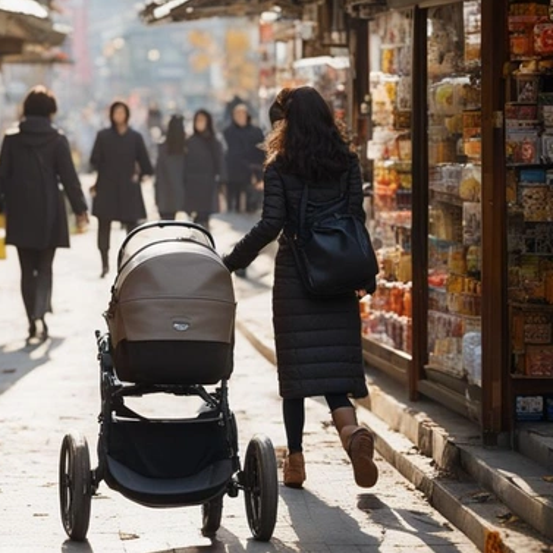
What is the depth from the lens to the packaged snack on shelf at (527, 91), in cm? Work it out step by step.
Edge pixels: (526, 74), (526, 103)
Physical span across the view ≈ 16.2 cm
Span in pixels = 103 − 74 = 29 px
Focal length ≈ 1730 px
Depth = focal length × physical span ÷ span in pixels = 1730 × 16.2 ÷ 29 = 966.4 cm
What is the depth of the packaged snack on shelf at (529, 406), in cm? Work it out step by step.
Edge pixels: (514, 409), (544, 409)
Physical span across the view ≈ 16.6 cm
Span in pixels = 544 − 514 = 30 px
Depth = focal length × physical span ÷ span in pixels = 1730 × 16.6 ÷ 30 = 957.3 cm
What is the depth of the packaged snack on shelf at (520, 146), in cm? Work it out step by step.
Edge pixels: (524, 128), (524, 164)
Physical span across the view ≈ 20.5 cm
Span in pixels = 164 − 128 = 36 px
Depth = focal length × physical span ÷ span in pixels = 1730 × 20.5 ÷ 36 = 985.1 cm
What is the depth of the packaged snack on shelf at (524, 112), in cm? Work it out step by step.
Edge pixels: (505, 110), (538, 113)
Physical span across the view ≈ 18.8 cm
Span in pixels = √((538 − 505)² + (113 − 110)²) = 33 px
Depth = focal length × physical span ÷ span in pixels = 1730 × 18.8 ÷ 33 = 985.6 cm
